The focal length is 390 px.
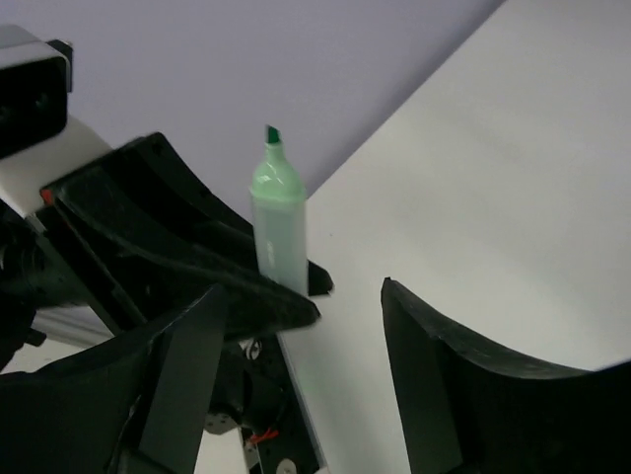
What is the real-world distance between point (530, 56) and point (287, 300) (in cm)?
47.3

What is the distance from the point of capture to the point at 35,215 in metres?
0.159

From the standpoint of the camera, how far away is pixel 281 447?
0.435 meters

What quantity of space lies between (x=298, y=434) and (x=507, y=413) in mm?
427

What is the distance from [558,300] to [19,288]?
39.5 cm

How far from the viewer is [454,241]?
42.2 centimetres

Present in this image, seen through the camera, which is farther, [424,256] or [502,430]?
[424,256]

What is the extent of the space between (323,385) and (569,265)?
0.917 ft

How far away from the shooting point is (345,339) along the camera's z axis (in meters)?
0.456

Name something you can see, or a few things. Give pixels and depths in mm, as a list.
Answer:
- marker (279, 232): 162 mm

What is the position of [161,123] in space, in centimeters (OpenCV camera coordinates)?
(-20.8, -15.4, 51.5)

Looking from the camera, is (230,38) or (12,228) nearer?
(12,228)

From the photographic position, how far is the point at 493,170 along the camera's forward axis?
43.0 centimetres

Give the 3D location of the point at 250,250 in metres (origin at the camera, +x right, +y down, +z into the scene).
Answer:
(-0.032, 0.005, 0.188)

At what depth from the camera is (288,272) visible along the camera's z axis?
6.83 inches

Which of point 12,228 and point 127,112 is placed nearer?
point 12,228

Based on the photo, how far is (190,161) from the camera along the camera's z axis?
559mm

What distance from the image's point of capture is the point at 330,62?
0.540 meters
